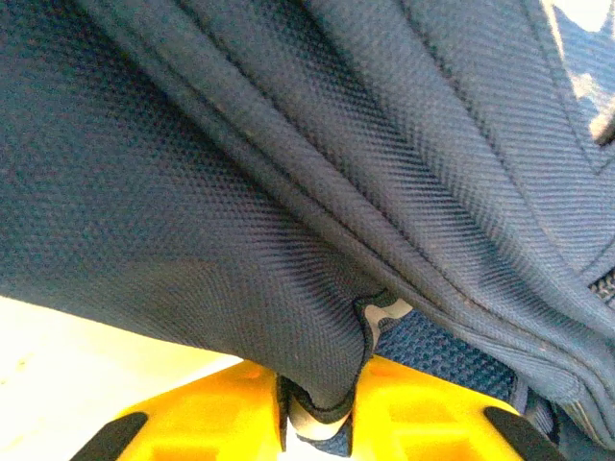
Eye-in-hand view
Input: What distance separates the spot at (176, 100) from the spot at (208, 379)?
Options: 3.5 cm | 5.3 cm
Output: 5.3 cm
Input: For this image, determine the depth of the spot at (381, 135).
Options: 10.7 cm | 17.8 cm | 29.7 cm | 6.4 cm
Output: 6.4 cm
Input: Which lies at the greater depth: the spot at (443, 372) or the spot at (132, 179)?
Options: the spot at (132, 179) | the spot at (443, 372)
Output: the spot at (443, 372)
Input: Camera distance of the spot at (290, 264)?
Options: 10.7 cm | 16.9 cm | 6.8 cm | 26.6 cm
Output: 6.8 cm
Input: What distance separates the spot at (176, 100) from the camera?
Options: 5.8 cm | 4.0 cm
Output: 5.8 cm
Input: How much distance separates the camera from the spot at (505, 149)?
Options: 7.2 cm | 12.9 cm | 23.4 cm | 42.2 cm
Output: 7.2 cm
Input: How far into the scene is the spot at (208, 379), counting from the camera?
Options: 7.5 cm | 5.3 cm | 10.5 cm
Output: 7.5 cm
